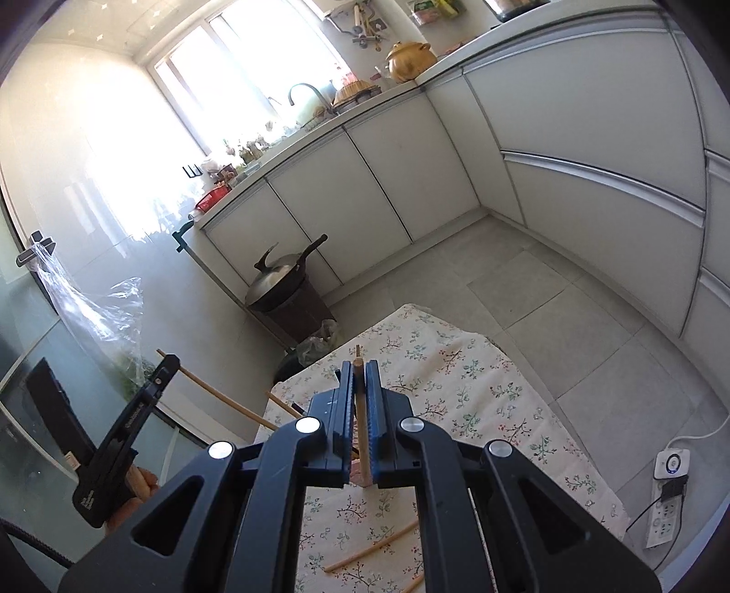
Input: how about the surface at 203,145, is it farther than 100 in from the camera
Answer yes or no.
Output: No
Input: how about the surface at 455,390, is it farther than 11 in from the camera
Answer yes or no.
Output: Yes
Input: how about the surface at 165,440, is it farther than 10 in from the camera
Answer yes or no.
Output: Yes
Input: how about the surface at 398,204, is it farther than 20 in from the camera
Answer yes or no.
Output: Yes
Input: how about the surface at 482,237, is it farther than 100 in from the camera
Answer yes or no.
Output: No
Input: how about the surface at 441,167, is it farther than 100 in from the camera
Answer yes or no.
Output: No
